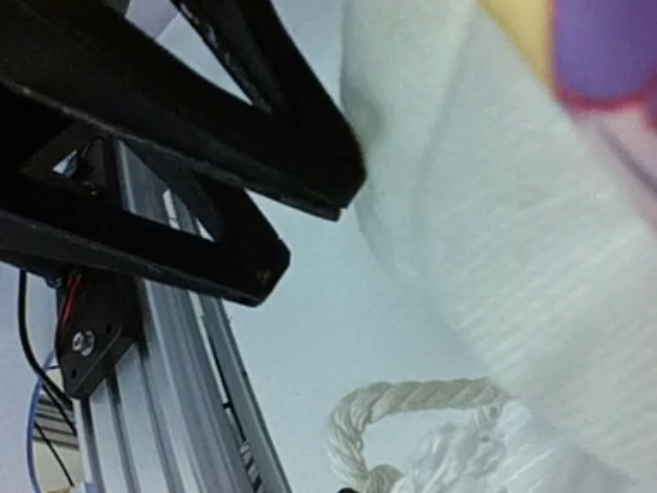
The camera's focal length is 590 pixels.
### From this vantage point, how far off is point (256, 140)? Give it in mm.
roughly 92 mm

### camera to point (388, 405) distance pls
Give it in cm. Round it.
roughly 12 cm

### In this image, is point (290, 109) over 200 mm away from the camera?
no

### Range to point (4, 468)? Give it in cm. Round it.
roughly 36 cm

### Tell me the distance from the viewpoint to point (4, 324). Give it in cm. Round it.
roughly 44 cm

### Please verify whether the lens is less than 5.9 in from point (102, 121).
yes

